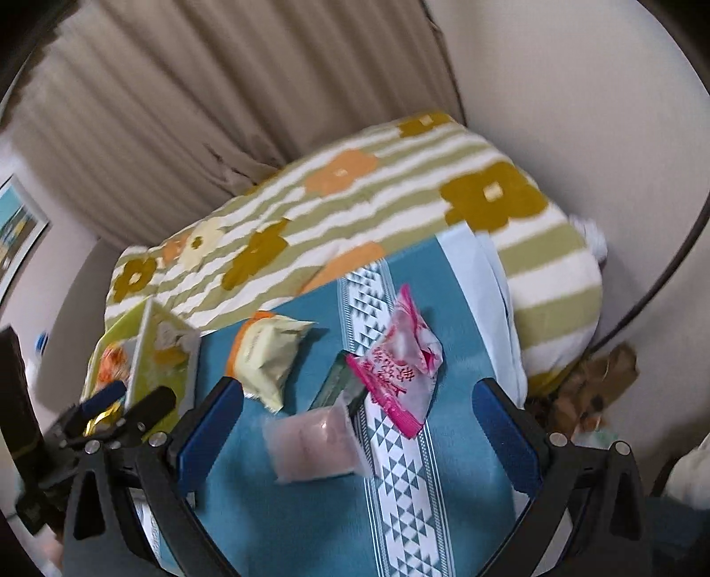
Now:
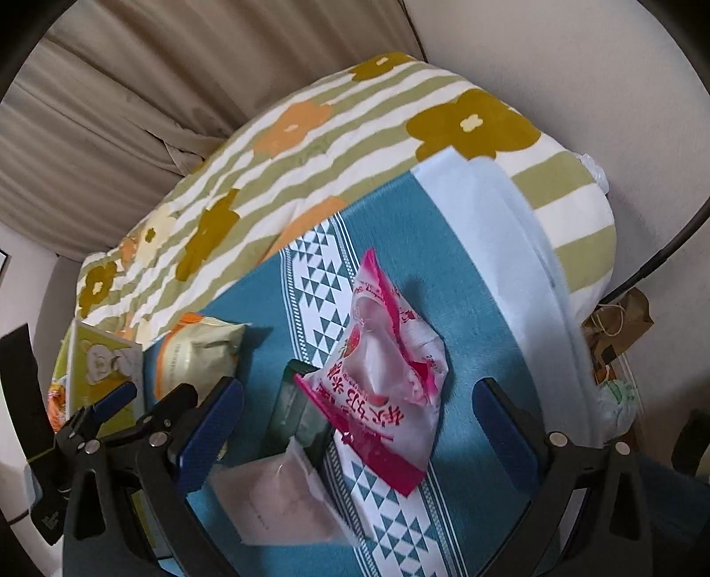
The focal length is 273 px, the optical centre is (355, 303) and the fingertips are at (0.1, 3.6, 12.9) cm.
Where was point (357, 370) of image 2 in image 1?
[391, 349]
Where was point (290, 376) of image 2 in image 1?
[341, 359]
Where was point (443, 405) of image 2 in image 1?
[438, 382]
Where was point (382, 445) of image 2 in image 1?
[397, 403]
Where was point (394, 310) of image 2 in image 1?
[415, 321]
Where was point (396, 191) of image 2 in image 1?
[425, 249]
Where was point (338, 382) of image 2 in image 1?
[379, 355]
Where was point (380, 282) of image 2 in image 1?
[409, 304]
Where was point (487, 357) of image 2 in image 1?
[469, 359]
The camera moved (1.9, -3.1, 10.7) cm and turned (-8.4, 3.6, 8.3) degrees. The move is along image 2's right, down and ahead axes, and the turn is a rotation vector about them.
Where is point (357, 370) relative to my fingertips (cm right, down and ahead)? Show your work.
Match in image 1: (391, 349)
Lens distortion: small
Without the rotation = (391, 349) rotated by (8.4, -3.6, -8.3) degrees = (377, 304)
Shift in y = 304 - 370 = -66 px
Pixels from centre = 304 - 303 = 1 px
Depth = (focal length · move down - pixels from centre · move ahead) / shift = (273 · (-3.1) - 1 · 10.7) / (-66) = (-846.3 - 10.7) / (-66) = -857 / (-66) = 13.0 cm
Right of the camera = (x - centre x) · depth / focal length = (357 - 355) · 13.0 / 273 = 0.1 cm
Down from the camera = (y - centre y) · depth / focal length = (370 - 303) · 13.0 / 273 = 3.2 cm
Offset = (right, down, depth) - fingertips = (0.1, 3.2, 13.0) - (0.1, 3.6, 12.9) = (0.0, -0.4, 0.1) cm
Between the fingers? yes
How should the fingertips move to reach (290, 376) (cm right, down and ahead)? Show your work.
Match in image 1: (341, 359)
Lens distortion: small
Without the rotation = (341, 359) rotated by (8.4, -3.6, -8.3) degrees = (329, 321)
Shift in y = 321 - 376 = -55 px
Pixels from centre = 321 - 303 = 18 px
Depth = (focal length · move down - pixels from centre · move ahead) / shift = (273 · (-3.1) - 18 · 10.7) / (-55) = (-846.3 - 192.6) / (-55) = -1038.9 / (-55) = 18.9 cm
Right of the camera ≈ -4.7 cm
Down from the camera ≈ 5.3 cm
Offset = (right, down, depth) - fingertips = (-4.7, 5.3, 18.9) - (0.1, 3.6, 12.9) = (-4.8, 1.7, 6.0) cm
Between the fingers? no
